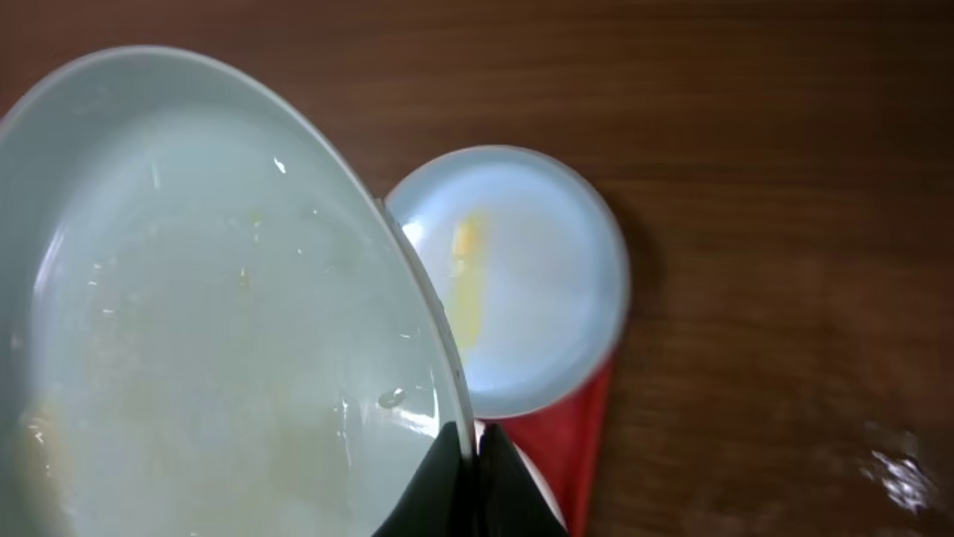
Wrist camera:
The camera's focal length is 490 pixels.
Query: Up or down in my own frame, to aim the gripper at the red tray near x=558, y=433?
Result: The gripper should go down.
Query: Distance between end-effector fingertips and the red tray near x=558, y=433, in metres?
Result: Close to 0.258m.
